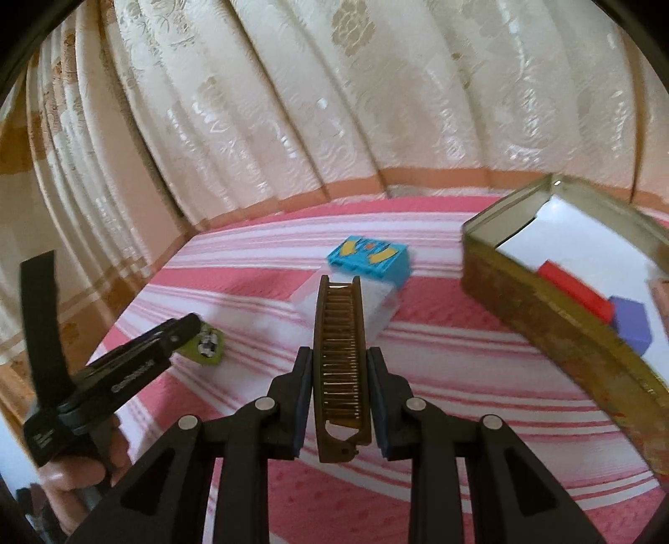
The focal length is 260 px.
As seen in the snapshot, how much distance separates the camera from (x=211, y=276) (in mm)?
356

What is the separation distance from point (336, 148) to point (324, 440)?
34.3 centimetres

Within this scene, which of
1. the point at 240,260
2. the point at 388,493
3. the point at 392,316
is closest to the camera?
the point at 388,493

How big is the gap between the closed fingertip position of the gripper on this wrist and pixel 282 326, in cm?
11.1

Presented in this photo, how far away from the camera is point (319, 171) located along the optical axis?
1.196ft

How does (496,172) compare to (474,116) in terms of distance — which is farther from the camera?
(496,172)

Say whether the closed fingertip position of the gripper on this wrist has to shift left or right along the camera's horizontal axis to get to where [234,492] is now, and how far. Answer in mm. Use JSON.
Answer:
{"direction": "left", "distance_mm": 25}

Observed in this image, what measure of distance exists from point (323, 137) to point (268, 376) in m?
0.305

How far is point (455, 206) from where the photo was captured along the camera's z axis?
0.961ft

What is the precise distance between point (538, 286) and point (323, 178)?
33.4 centimetres

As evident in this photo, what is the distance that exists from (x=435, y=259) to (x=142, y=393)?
0.348m

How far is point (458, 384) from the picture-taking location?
13.9cm

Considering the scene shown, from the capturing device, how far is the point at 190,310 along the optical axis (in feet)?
1.004

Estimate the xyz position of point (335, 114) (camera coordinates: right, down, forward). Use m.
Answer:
(-0.002, -0.228, 0.283)

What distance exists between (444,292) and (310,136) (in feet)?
0.902

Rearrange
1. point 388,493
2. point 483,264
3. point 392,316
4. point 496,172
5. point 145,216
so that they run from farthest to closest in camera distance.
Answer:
point 145,216 → point 496,172 → point 392,316 → point 483,264 → point 388,493

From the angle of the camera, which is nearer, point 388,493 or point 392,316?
point 388,493

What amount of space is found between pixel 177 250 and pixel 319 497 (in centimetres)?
61.5

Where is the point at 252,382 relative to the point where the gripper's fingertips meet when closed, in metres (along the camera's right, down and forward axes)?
(-0.070, 0.039, 0.060)

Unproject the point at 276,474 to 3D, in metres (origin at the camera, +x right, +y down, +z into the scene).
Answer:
(-0.038, 0.116, 0.127)

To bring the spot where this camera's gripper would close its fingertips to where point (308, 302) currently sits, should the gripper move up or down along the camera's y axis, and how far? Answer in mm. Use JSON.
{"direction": "up", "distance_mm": 25}

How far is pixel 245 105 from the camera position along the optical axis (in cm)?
29.3

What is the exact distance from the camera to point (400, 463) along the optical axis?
0.376 ft

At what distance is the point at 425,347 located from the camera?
16.9 cm

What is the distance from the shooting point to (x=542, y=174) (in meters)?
0.237

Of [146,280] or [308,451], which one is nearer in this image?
[308,451]

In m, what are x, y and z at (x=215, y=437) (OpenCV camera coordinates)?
(-0.038, 0.047, 0.064)
